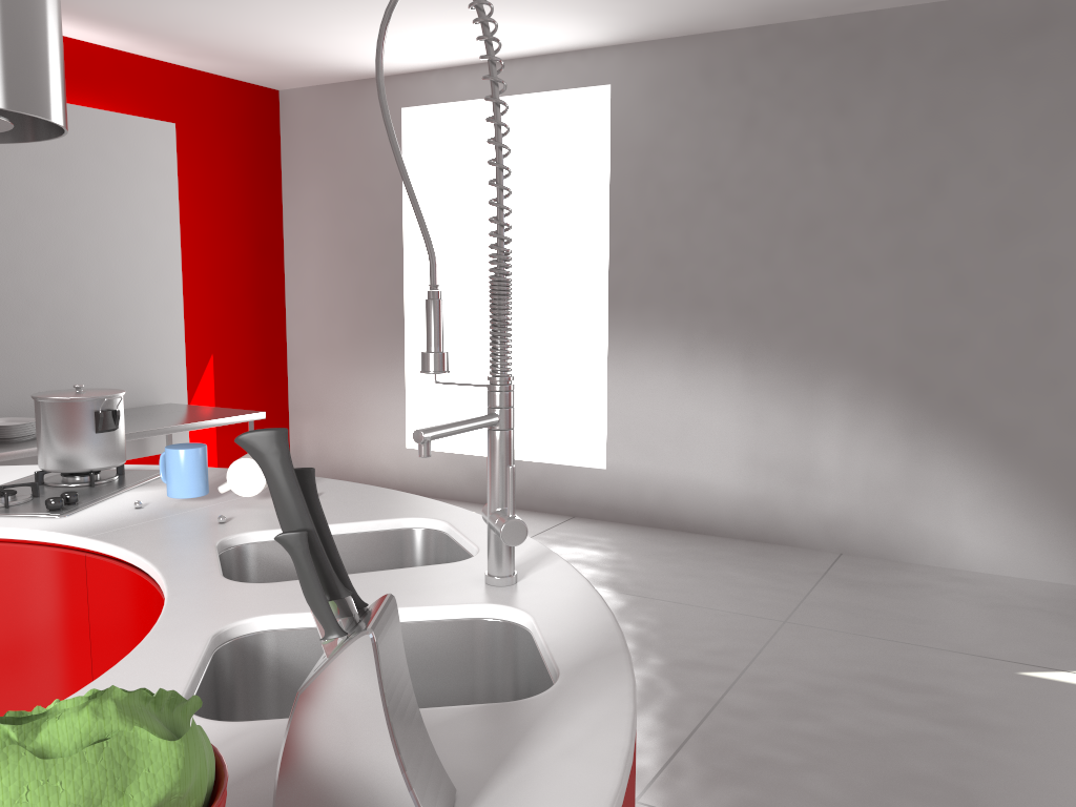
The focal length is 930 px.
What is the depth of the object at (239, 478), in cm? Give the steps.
Edges: (218, 486), (265, 486)
True span ~ 9.6 cm
Span in the image = 265 - 218 = 47 px
Depth = focal length * true span / span in the image = 930 * 9.6 / 47 = 190.0 cm
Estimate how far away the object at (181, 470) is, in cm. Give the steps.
Edges: (182, 443), (182, 499)
True span ~ 11.3 cm
Span in the image = 499 - 443 = 56 px
Depth = focal length * true span / span in the image = 930 * 11.3 / 56 = 187.7 cm
